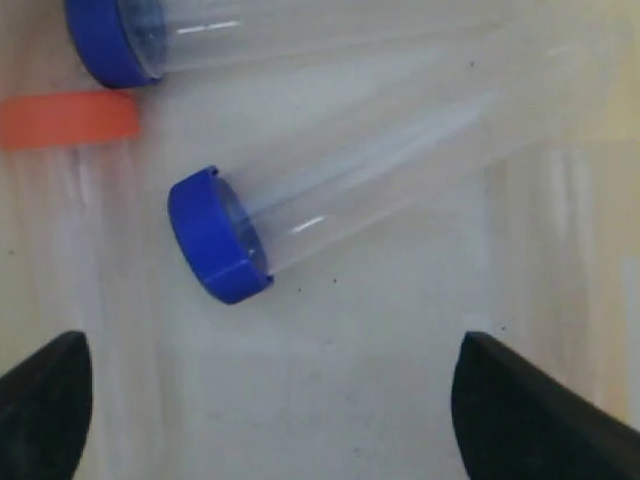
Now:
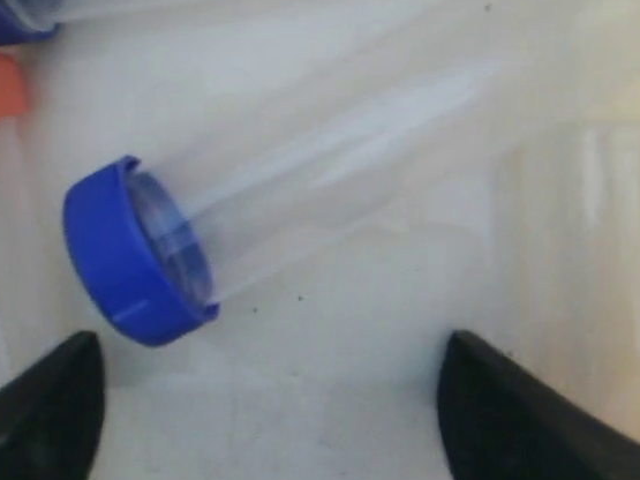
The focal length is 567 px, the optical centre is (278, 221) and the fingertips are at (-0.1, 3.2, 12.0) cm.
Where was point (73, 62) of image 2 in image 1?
[173, 103]
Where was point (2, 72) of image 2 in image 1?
[123, 107]
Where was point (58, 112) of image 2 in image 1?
[160, 139]
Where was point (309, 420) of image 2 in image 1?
[341, 381]
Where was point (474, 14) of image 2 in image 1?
[462, 68]
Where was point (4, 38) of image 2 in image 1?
[129, 82]
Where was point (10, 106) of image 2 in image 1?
[128, 131]
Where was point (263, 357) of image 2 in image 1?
[305, 327]
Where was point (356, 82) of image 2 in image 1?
[375, 115]
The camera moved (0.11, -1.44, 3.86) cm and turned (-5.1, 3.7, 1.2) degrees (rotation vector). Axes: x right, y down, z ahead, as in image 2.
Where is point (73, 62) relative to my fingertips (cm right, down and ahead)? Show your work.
In image 1: (173, 103)
Lens distortion: small
With the camera's turn undone = (173, 103) rotated by (5.1, -3.7, -1.2) degrees = (129, 50)
Parallax in x = 129 - 73 = 56 px
Pixels from centre = 129 - 278 = -149 px
Depth = (focal length * move right - pixels from centre * move ahead) / parallax = (567 * 0.11 - (-149) * 3.86) / 56 = (62.37 - (-575.14)) / 56 = 637.51 / 56 = 11.4 cm
Right of the camera = (x - centre x) * depth / focal length = (73 - 278) * 11.4 / 567 = -4.1 cm
Down from the camera = (y - centre y) * depth / focal length = (62 - 221) * 11.4 / 567 = -3.2 cm
From the fingertips = (right, down, depth) - fingertips = (-4.1, -3.2, 11.4) - (-0.1, 3.2, 12.0) = (-4.0, -6.4, -0.6) cm
Between the fingers? no
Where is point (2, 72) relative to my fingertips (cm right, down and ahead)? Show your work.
In image 1: (123, 107)
Lens distortion: small
With the camera's turn undone = (123, 107) rotated by (5.1, -3.7, -1.2) degrees = (76, 54)
Parallax in x = 76 - 2 = 74 px
Pixels from centre = 76 - 278 = -202 px
Depth = (focal length * move right - pixels from centre * move ahead) / parallax = (567 * 0.11 - (-202) * 3.86) / 74 = (62.37 - (-779.72)) / 74 = 842.09 / 74 = 11.4 cm
Right of the camera = (x - centre x) * depth / focal length = (2 - 278) * 11.4 / 567 = -5.5 cm
Down from the camera = (y - centre y) * depth / focal length = (72 - 221) * 11.4 / 567 = -3.0 cm
From the fingertips = (right, down, depth) - fingertips = (-5.5, -3.0, 11.4) - (-0.1, 3.2, 12.0) = (-5.4, -6.2, -0.6) cm
Between the fingers? no
